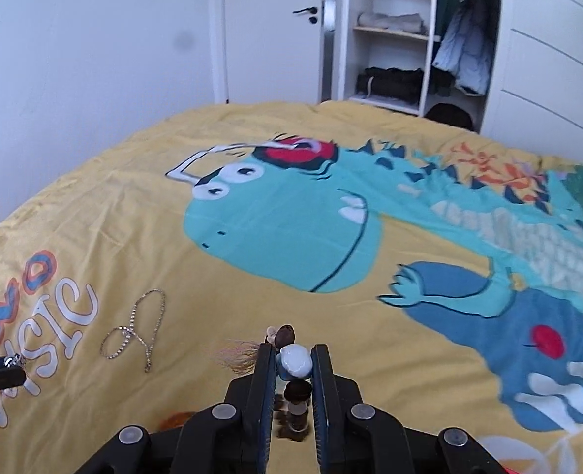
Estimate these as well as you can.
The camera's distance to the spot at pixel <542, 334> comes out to 28 centimetres.
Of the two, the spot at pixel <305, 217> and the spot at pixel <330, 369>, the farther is the spot at pixel <305, 217>.
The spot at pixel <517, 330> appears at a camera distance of 29 centimetres.
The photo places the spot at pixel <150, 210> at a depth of 49 centimetres.
